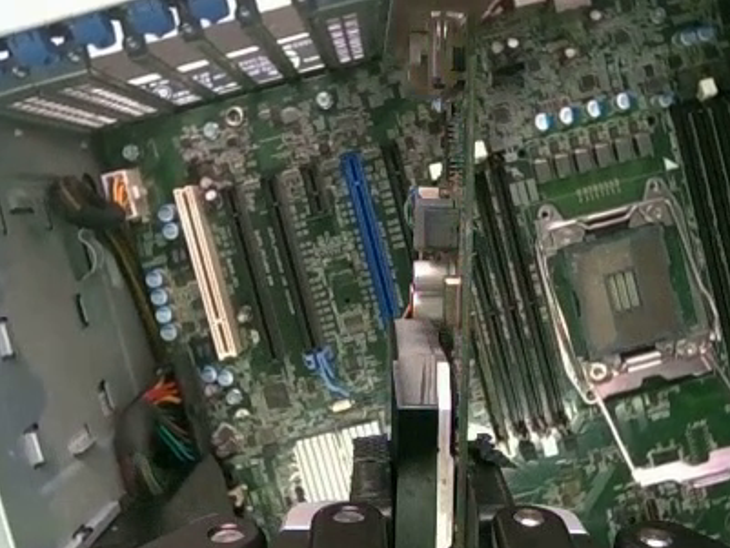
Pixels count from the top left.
Question: Find the distance between the point at <110, 272> and the camera. (in cm) Round it. Just the number.
Answer: 35

Question: i need the depth for the point at <585, 334>
(in cm) Round it. Just the number.
Answer: 36

Question: Camera-to-point at <312, 239> range? (in cm) Round it. Just the number.
Answer: 36

Question: Could you tell me how far apart the point at <366, 339> and the point at <585, 334> really are? (in cm) Round it. Just the number.
Answer: 11

Question: The point at <497, 24> and the point at <312, 239>: distance? (in cm) Round it. Just the number.
Answer: 14

